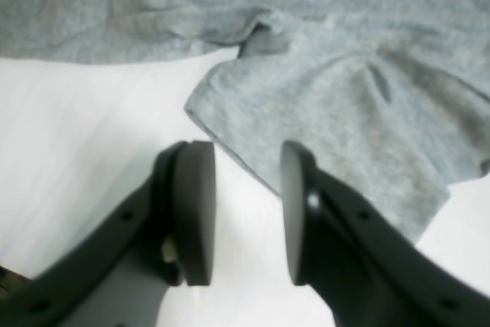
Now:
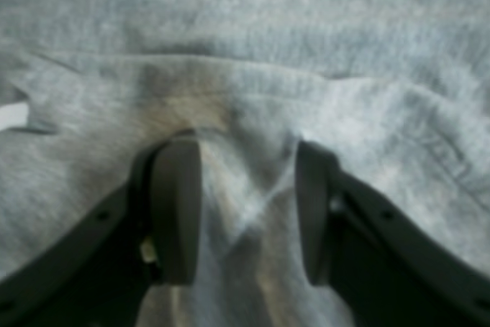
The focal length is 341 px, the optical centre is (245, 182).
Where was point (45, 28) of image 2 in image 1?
[251, 9]
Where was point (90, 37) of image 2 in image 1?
[285, 15]
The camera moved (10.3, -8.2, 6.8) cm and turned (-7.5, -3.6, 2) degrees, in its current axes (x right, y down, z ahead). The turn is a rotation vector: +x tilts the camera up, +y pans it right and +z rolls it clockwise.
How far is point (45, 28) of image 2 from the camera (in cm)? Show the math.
Same point in image 1: (251, 9)
Lens distortion: small
With the camera's turn undone = (251, 9) rotated by (7.5, 3.6, -2) degrees = (266, -53)
Parallax in x = 266 − 45 = 221 px
Pixels from centre = 266 − 245 = 21 px
Depth = (focal length × move right − pixels from centre × move ahead) / parallax = (341 × 10.3 − 21 × 6.8) / 221 = (3512.3 − 142.8) / 221 = 3369.5 / 221 = 15.2 cm
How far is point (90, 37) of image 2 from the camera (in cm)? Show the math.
Same point in image 1: (285, 15)
Lens distortion: small
With the camera's turn undone = (285, 15) rotated by (7.5, 3.6, -2) degrees = (304, -48)
Parallax in x = 304 − 90 = 214 px
Pixels from centre = 304 − 245 = 59 px
Depth = (focal length × move right − pixels from centre × move ahead) / parallax = (341 × 10.3 − 59 × 6.8) / 214 = (3512.3 − 401.2) / 214 = 3111.1 / 214 = 14.5 cm
